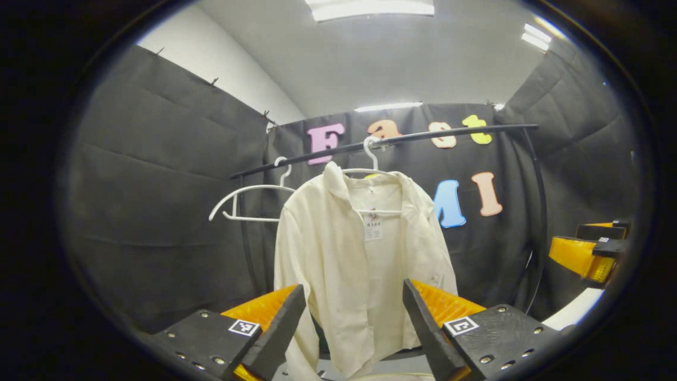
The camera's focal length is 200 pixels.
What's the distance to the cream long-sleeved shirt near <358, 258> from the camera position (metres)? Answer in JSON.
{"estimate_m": 0.35}
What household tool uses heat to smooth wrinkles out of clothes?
An iron
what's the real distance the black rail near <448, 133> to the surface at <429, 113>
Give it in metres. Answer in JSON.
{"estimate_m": 1.08}
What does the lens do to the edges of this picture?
The wide-angle lens curves the view and leaves dark, rounded borders around it.
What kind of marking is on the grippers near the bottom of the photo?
Black-and-white square markers
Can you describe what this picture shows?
A cream garment hangs on a white hanger from a black rail, with gripper jaws in front and colourful letters on a dark backdrop.
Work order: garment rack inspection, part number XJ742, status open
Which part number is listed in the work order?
XJ742
